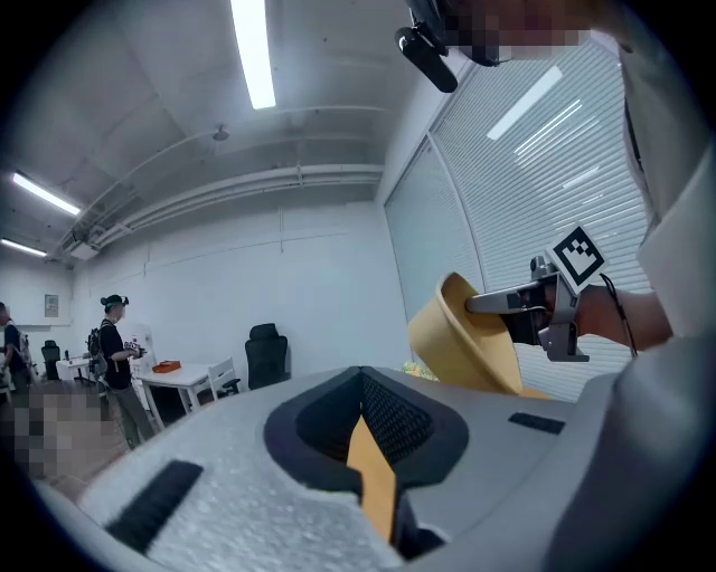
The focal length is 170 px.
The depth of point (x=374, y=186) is 231 centimeters.
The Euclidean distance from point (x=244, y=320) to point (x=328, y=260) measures 131 centimeters.
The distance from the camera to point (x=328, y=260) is 210 centimeters.
